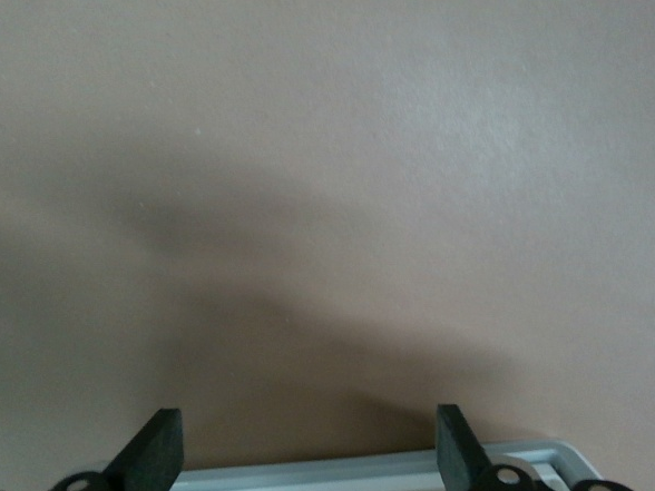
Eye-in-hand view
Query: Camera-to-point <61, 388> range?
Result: Approx. 26.9 cm
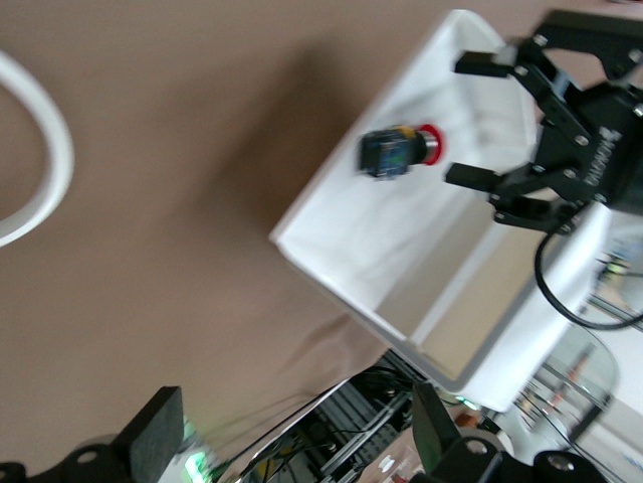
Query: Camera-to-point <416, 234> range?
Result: Approx. 46.0 cm
